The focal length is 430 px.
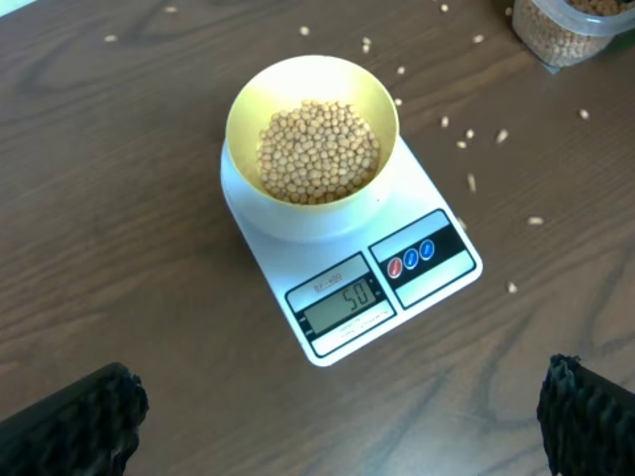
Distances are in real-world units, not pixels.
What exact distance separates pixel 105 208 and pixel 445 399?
32.3cm

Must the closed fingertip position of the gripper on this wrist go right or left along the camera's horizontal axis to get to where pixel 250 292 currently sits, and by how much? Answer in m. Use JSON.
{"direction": "left", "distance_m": 0.058}

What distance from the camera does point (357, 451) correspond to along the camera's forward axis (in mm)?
306

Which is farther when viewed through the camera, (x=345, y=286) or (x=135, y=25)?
(x=135, y=25)

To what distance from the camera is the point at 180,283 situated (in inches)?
14.08

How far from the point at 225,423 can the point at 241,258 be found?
0.415 ft

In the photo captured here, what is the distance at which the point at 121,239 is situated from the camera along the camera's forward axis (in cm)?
37.5

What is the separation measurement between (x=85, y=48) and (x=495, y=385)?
49.3cm

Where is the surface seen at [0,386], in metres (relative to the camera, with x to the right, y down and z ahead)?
(-0.244, 0.115, 0.344)

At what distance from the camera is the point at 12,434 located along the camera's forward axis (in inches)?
2.59

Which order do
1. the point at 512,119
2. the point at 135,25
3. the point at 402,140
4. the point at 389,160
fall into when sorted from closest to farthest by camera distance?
1. the point at 389,160
2. the point at 402,140
3. the point at 512,119
4. the point at 135,25

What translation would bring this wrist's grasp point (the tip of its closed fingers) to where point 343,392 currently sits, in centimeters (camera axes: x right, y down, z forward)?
(1.5, 8.1, 22.4)

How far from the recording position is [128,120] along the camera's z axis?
0.413 m

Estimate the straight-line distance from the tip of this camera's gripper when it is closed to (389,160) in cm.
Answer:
21.6

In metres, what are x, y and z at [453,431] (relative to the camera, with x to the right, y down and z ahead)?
(0.098, 0.140, 0.303)

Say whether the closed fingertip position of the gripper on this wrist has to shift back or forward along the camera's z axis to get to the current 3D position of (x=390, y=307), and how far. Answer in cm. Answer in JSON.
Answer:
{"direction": "forward", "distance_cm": 22.6}

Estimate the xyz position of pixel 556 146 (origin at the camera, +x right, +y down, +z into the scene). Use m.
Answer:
(0.211, -0.081, 0.366)

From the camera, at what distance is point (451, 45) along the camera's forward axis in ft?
1.343

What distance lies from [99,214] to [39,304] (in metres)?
0.087

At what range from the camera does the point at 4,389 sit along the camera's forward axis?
1.126 ft

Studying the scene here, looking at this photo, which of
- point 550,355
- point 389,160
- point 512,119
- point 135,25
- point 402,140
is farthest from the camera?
point 135,25

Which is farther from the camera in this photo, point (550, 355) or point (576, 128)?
point (576, 128)

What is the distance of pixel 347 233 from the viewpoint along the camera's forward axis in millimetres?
327

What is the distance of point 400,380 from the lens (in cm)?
31.8

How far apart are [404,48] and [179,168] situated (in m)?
0.242

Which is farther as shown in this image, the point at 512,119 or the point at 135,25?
the point at 135,25

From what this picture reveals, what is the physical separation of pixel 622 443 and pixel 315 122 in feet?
0.967
